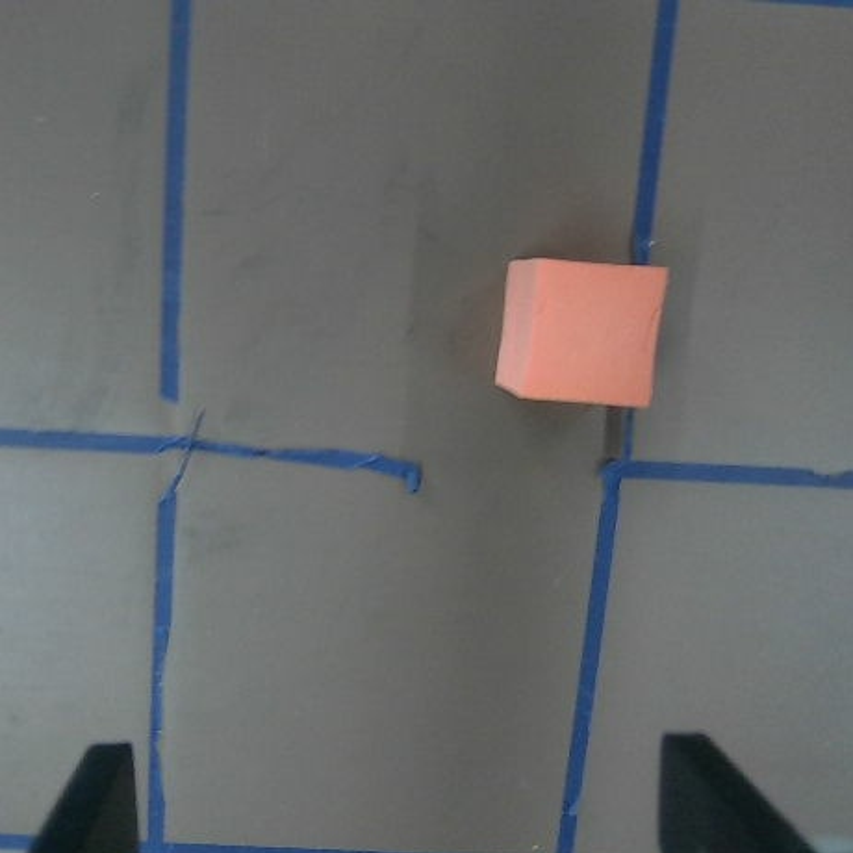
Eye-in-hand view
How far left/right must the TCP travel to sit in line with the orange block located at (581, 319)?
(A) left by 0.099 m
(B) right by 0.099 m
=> (B)
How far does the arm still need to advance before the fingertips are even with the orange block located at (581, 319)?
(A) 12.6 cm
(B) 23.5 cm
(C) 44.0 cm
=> (B)
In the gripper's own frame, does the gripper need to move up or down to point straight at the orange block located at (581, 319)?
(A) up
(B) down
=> (A)
